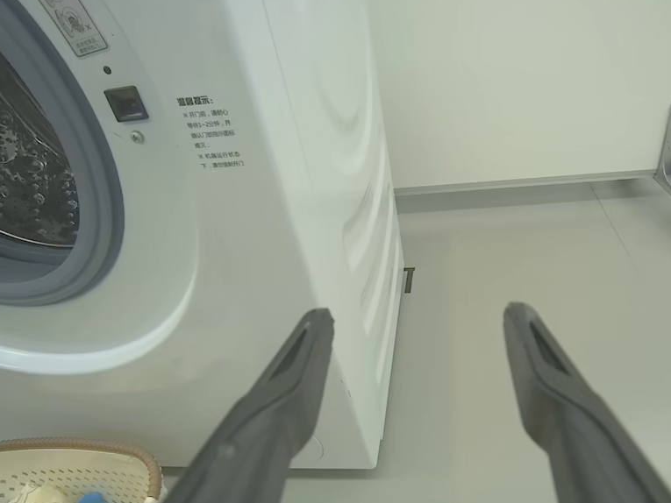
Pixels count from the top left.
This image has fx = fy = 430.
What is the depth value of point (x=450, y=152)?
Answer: The depth is 90.8 centimeters.
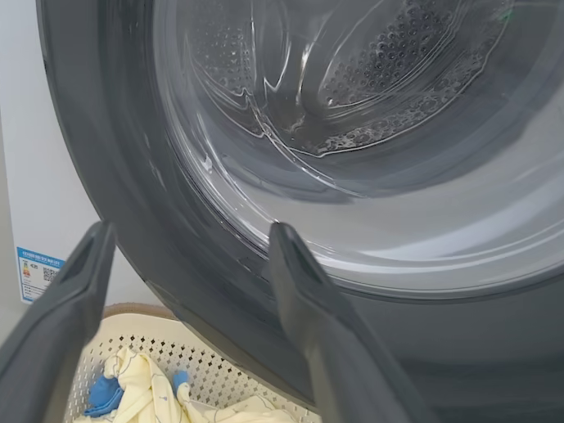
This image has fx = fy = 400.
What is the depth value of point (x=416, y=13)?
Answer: The depth is 32.7 centimeters.
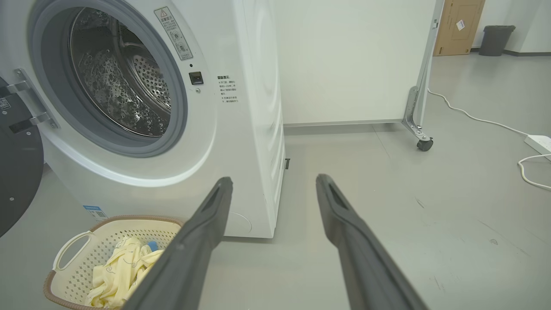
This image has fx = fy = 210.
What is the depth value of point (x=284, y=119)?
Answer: The depth is 105.9 centimeters.
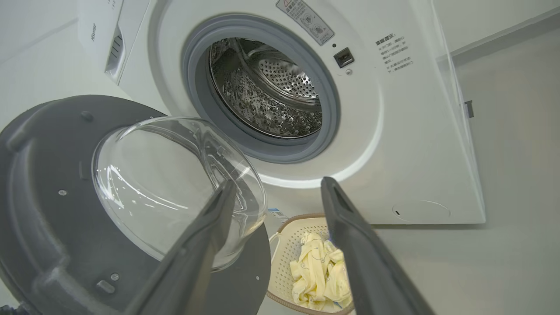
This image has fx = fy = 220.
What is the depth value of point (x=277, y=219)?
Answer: The depth is 85.3 centimeters.
